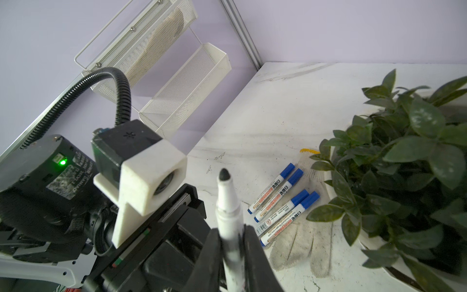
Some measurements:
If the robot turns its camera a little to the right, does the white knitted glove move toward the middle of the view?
Yes.
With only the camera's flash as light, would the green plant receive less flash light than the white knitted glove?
No.
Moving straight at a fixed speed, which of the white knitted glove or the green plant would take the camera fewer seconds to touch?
The green plant.
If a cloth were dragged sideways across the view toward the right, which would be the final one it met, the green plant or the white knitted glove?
The green plant.
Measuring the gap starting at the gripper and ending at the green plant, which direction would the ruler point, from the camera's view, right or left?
Right.
